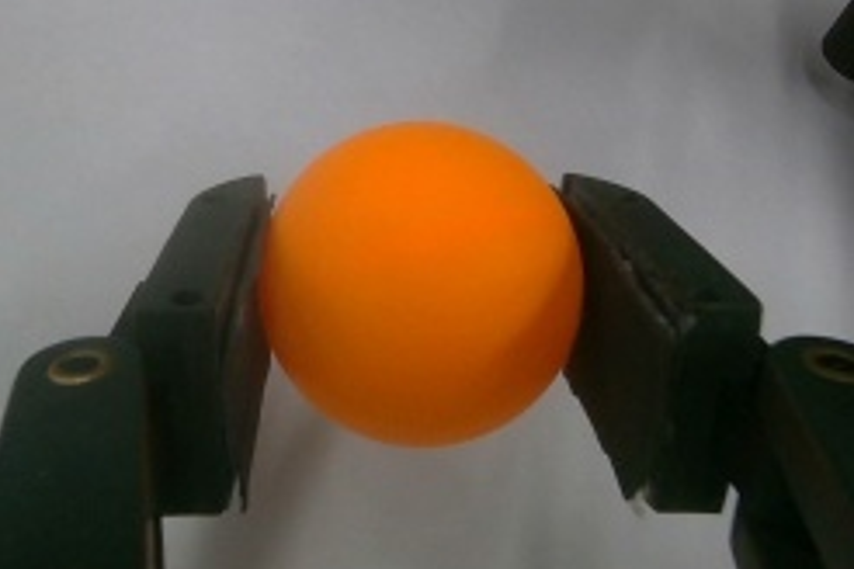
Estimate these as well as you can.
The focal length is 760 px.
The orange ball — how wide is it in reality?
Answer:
~0.034 m.
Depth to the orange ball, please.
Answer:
~0.069 m.
